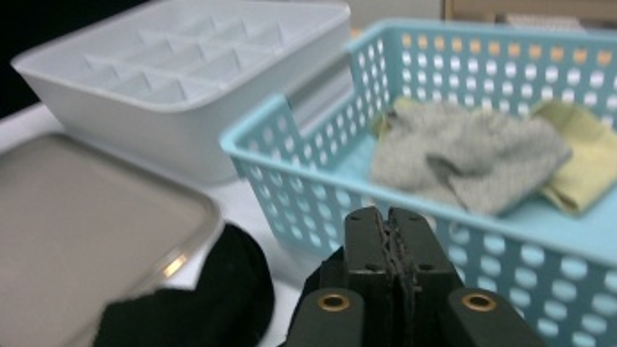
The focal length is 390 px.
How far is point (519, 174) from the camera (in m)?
0.250
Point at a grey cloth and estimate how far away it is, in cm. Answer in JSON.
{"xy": [460, 156], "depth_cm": 26.1}
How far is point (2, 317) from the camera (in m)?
0.258
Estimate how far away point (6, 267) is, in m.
0.293
